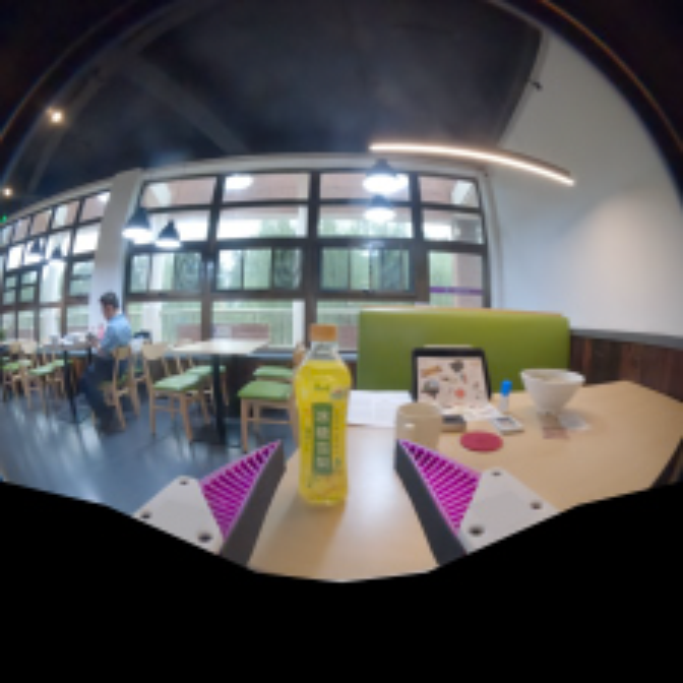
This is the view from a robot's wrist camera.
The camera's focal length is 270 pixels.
Operator: Does the photo show a white bowl?
Robot: yes
Operator: Which has the larger distance to the camera, the bottle located at (321, 434) or the spot at (266, 333)?
Robot: the spot at (266, 333)
Operator: Measure how far the spot at (245, 224) and the spot at (474, 297) are from each other.
Robot: 3.11 m
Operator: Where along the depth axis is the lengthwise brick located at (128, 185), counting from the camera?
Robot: I don't see a lengthwise brick.
